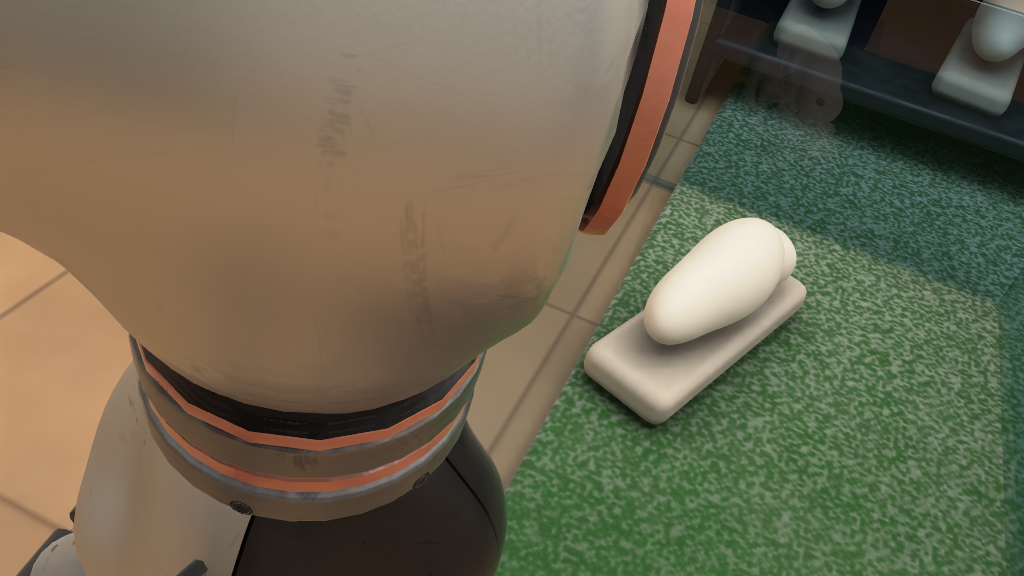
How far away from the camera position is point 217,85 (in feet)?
0.23

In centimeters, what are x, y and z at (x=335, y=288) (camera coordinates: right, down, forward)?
(-1.8, 0.0, 8.8)

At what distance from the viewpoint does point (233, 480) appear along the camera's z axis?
0.14m

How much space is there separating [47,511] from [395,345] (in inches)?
17.54

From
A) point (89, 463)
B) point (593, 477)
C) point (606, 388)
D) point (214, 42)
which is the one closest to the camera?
point (214, 42)

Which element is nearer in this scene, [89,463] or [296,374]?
[296,374]

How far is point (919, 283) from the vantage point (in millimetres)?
748

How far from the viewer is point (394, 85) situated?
0.232 ft

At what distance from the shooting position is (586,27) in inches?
2.77

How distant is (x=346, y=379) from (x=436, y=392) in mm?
35

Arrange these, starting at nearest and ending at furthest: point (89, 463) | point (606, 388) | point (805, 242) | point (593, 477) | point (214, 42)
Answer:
point (214, 42) < point (89, 463) < point (593, 477) < point (606, 388) < point (805, 242)

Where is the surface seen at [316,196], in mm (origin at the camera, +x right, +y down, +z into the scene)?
(-17, -8, 77)

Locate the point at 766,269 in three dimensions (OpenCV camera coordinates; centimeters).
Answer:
(16.9, -1.2, 58.0)

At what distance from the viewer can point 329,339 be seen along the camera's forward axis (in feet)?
0.32

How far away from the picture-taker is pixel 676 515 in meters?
0.52

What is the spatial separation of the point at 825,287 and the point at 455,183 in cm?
69.6

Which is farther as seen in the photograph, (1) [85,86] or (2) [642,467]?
(2) [642,467]

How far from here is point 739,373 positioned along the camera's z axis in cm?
62.2

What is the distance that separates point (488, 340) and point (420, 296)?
2.0 centimetres

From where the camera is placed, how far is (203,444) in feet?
0.43

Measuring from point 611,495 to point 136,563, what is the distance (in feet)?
1.26

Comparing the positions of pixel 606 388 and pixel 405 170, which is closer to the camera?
pixel 405 170

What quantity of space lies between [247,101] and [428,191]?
17mm
